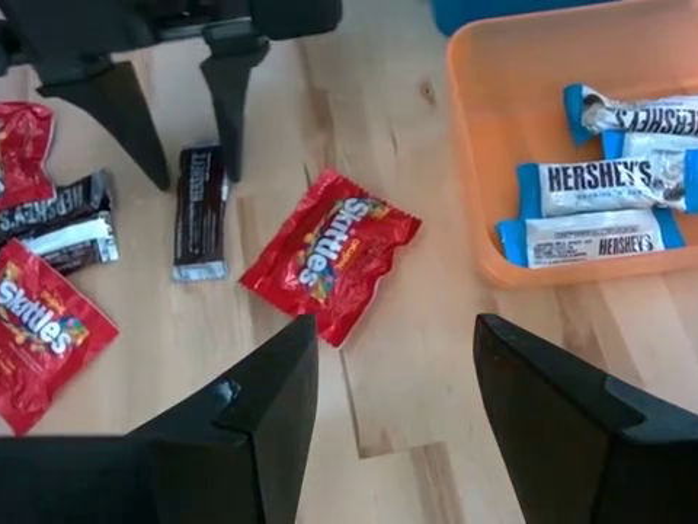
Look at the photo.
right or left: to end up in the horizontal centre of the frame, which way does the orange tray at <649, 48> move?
Left.
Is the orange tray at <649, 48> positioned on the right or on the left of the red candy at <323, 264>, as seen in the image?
Right.
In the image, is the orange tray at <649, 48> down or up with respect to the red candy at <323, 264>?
Up.
